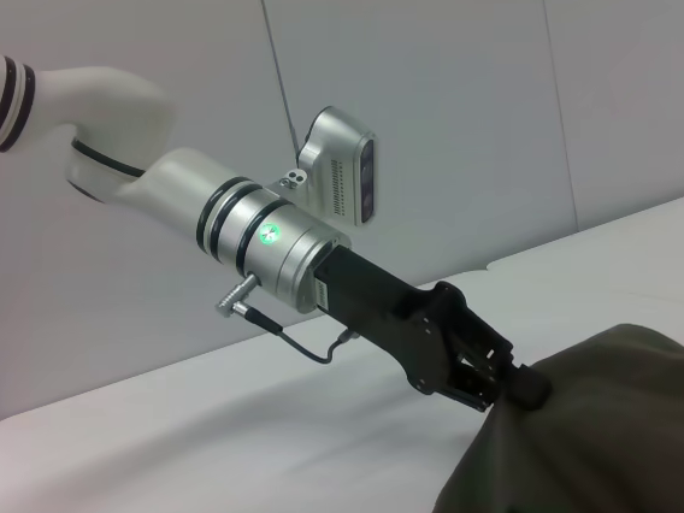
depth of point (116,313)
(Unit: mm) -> About 788 millimeters.
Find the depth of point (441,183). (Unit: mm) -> About 942 millimeters.
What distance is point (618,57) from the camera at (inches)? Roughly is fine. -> About 41 inches.
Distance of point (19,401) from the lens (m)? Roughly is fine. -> About 0.76 meters.
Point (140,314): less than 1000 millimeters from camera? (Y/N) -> Y.
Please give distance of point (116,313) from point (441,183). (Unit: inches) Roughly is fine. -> About 17 inches.
